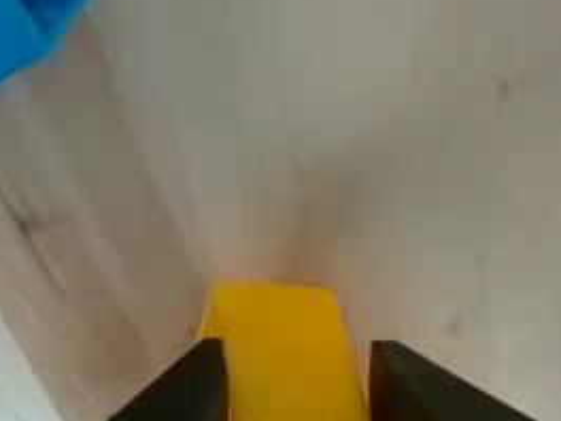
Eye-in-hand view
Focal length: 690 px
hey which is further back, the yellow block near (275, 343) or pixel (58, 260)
pixel (58, 260)
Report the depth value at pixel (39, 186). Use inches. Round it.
4 in
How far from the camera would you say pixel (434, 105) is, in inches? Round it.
4 in
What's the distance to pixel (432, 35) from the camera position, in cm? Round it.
10 cm
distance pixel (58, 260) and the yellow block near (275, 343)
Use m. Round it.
0.05 m
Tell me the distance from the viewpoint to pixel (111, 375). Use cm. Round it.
14 cm
